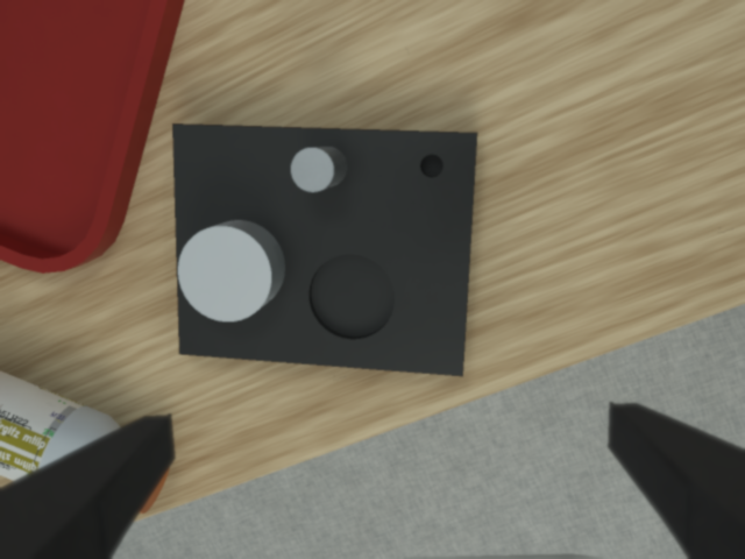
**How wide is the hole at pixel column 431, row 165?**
Approximately 1 cm.

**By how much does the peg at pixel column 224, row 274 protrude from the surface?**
Approximately 2 cm.

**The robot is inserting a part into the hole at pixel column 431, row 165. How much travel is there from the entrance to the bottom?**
Approximately 1 cm.

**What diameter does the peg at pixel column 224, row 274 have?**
Approximately 4 cm.

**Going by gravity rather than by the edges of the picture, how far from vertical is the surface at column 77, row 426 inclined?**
Approximately 25 deg.

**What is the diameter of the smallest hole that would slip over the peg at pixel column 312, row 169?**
Approximately 2 cm.

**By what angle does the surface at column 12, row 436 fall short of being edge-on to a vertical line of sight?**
Approximately 65 deg.

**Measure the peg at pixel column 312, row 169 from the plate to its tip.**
Approximately 3 cm.

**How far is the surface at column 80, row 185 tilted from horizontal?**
Approximately 0 deg.

